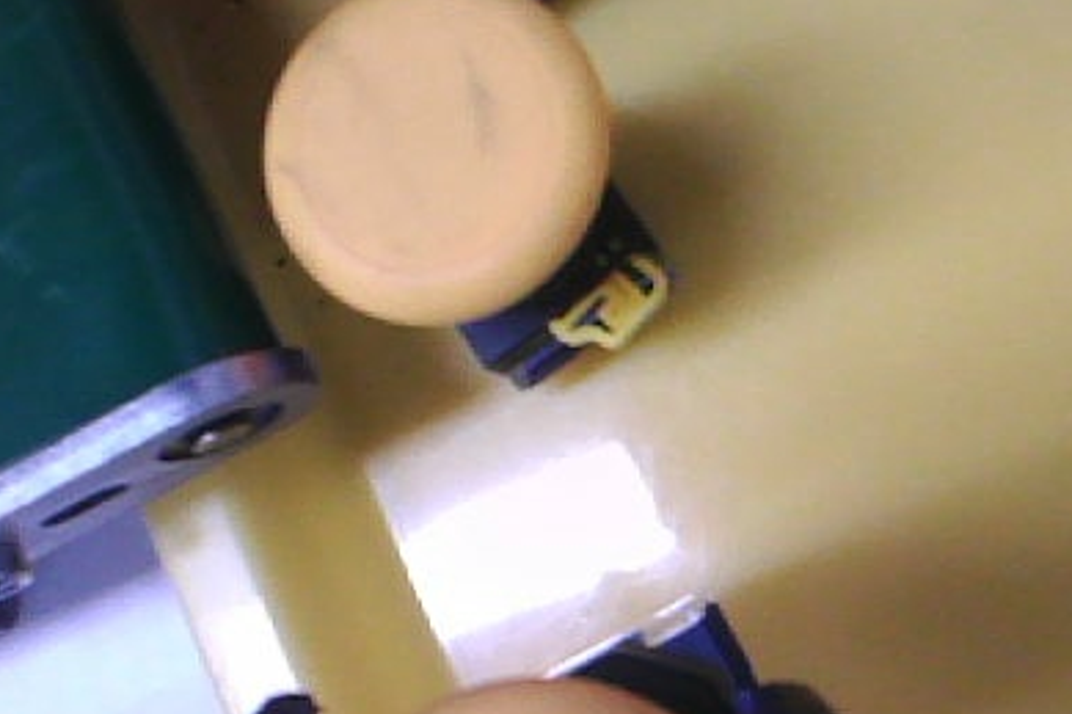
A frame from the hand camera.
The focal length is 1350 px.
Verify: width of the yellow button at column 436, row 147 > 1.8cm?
yep

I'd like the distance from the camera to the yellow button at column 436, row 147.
~144mm

